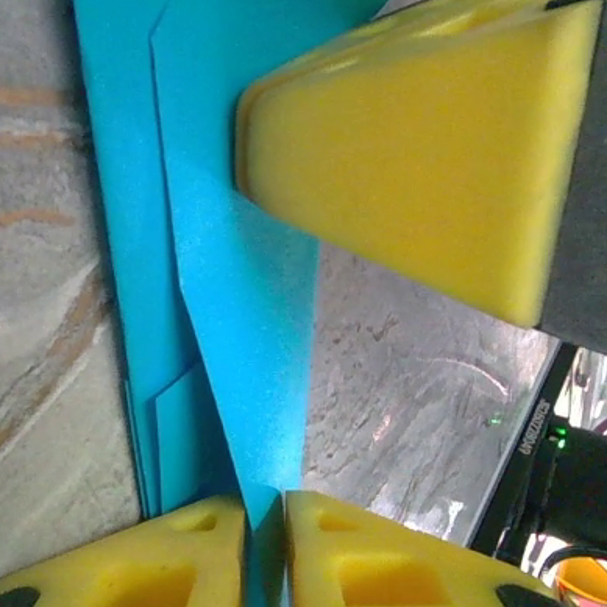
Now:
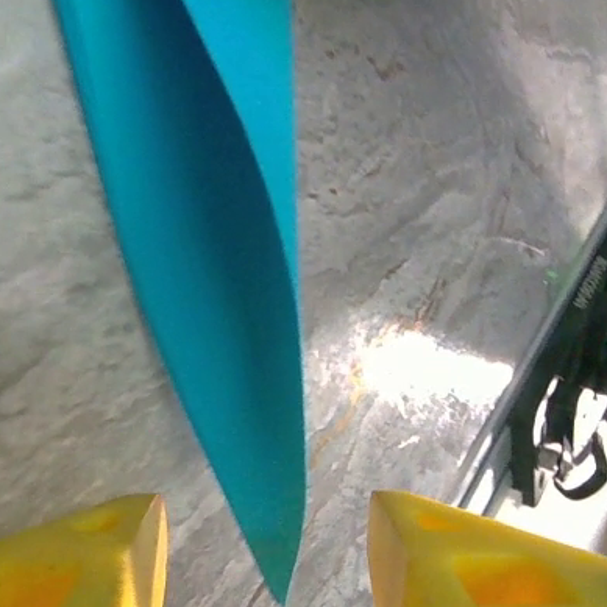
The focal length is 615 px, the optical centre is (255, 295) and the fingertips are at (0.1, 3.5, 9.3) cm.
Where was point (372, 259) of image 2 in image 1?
[356, 498]
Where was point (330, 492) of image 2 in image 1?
out of view
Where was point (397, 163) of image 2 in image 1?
[384, 404]
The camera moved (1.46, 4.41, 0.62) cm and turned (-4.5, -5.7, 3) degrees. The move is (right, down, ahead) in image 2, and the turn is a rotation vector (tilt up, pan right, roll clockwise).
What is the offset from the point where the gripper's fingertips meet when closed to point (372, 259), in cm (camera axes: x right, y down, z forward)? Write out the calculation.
Match in image 1: (356, 498)
Lens distortion: small
Corrected for the turn = (356, 498) rotated by (4.5, 5.7, -3) degrees = (426, 442)
Shift in y = 442 − 259 = 183 px
Pixels from centre = 442 − 295 = 147 px
Depth = (focal length × move down − pixels from centre × move ahead) / shift = (615 × 4.41 − 147 × 0.62) / 183 = (2712.15 − 91.14) / 183 = 2621.01 / 183 = 14.3 cm
Right of the camera = (x − centre x) × depth / focal length = (372 − 255) × 14.3 / 615 = 2.7 cm
Down from the camera = (y − centre y) × depth / focal length = (259 − 295) × 14.3 / 615 = -0.8 cm
From the fingertips = (right, down, depth) − fingertips = (2.7, -0.8, 14.3) − (0.1, 3.5, 9.3) = (2.6, -4.3, 5.0) cm
Between the fingers? no
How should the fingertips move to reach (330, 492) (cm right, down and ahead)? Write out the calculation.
Match in image 1: out of view, so can't triangulate
Depth ≈ 14.9 cm
Right of the camera = (x − centre x) × depth / focal length = (330 − 255) × 14.9 / 615 = 1.8 cm
Down from the camera = (y − centre y) × depth / focal length = (492 − 295) × 14.9 / 615 = 4.8 cm
From the fingertips = (right, down, depth) − fingertips = (1.8, 4.8, 14.9) − (0.1, 3.5, 9.3) = (1.7, 1.3, 5.6) cm
Between the fingers? no
